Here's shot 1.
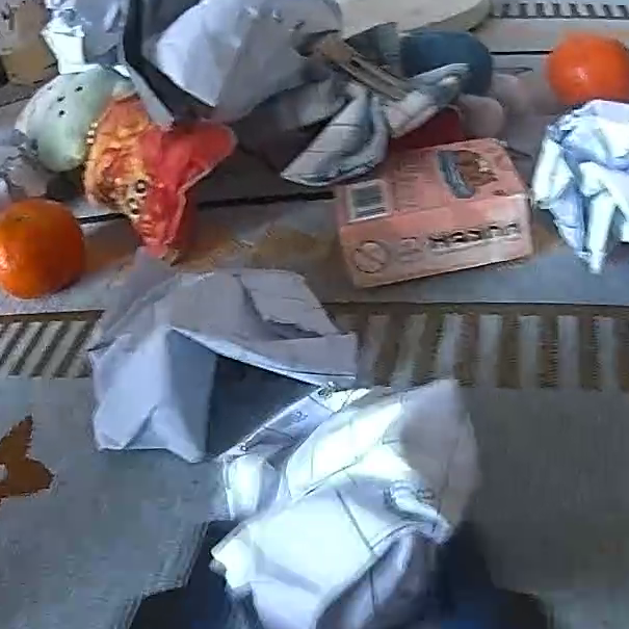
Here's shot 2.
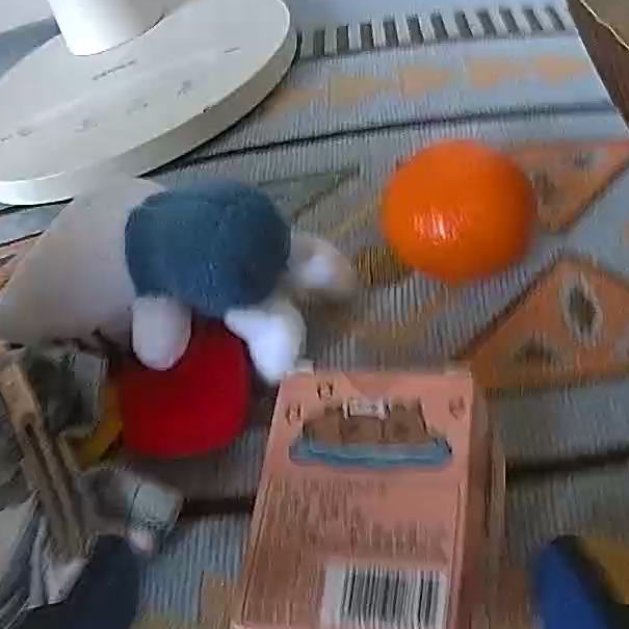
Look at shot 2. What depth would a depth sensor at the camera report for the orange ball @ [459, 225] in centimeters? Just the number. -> 14.3
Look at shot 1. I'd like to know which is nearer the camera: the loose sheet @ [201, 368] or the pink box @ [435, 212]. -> loose sheet
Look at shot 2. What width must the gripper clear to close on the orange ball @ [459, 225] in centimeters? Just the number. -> 3.9
